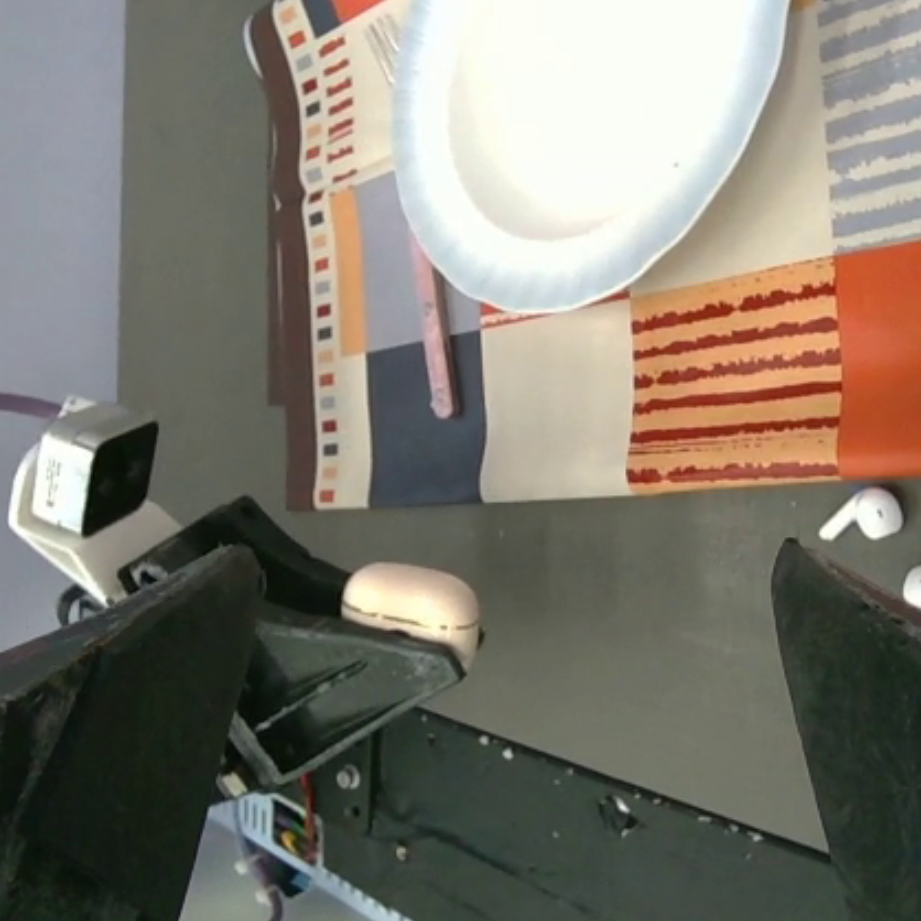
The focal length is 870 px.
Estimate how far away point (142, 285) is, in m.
0.679
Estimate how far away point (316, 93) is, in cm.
52.4
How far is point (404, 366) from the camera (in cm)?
47.6
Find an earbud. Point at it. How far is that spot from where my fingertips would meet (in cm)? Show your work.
Where the fingertips would meet: pixel (515, 565), depth ≈ 14.9 cm
Earbud: pixel (873, 507), depth ≈ 30.1 cm
Forward = object depth − fingertip depth = 30.1 − 14.9 = 15.2 cm
Right of the fingertips ≈ 12.1 cm
Down from the fingertips ≈ 0.1 cm
Distance = √(forward² + right² + down²) = √(15.2² + 12.1² + 0.1²) = 19.4 cm
